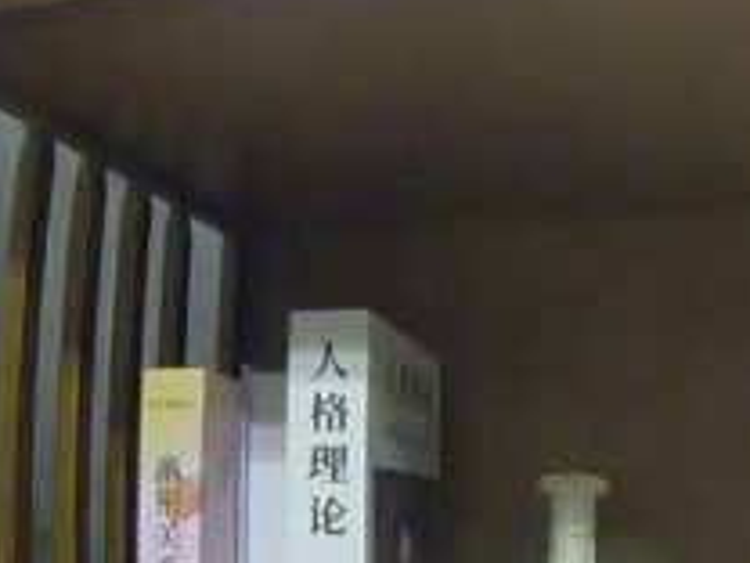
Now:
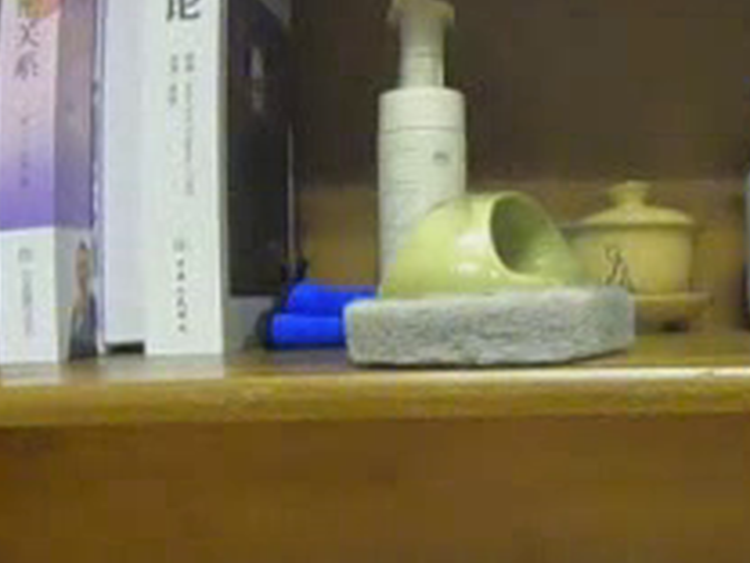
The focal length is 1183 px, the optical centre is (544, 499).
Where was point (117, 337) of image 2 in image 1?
out of view
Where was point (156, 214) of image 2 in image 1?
out of view
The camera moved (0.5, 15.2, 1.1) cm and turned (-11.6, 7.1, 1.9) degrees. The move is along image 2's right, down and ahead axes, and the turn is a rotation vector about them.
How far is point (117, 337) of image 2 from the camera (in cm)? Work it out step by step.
In image 1: out of view, so can't triangulate
Estimated depth ≈ 49.8 cm
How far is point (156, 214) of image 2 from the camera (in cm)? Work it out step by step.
In image 1: out of view, so can't triangulate
Estimated depth ≈ 45.5 cm
